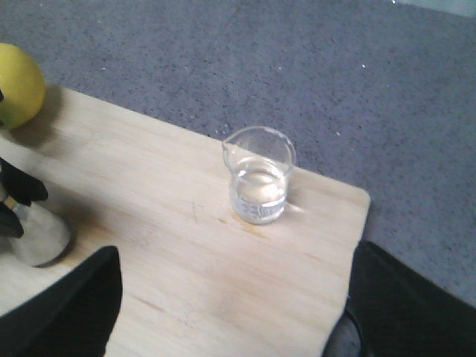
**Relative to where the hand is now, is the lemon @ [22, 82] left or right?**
Left.

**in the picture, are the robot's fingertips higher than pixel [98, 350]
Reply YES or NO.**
YES.

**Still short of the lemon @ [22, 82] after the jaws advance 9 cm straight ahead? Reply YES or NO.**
YES.

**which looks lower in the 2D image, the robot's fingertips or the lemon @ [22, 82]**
The robot's fingertips.

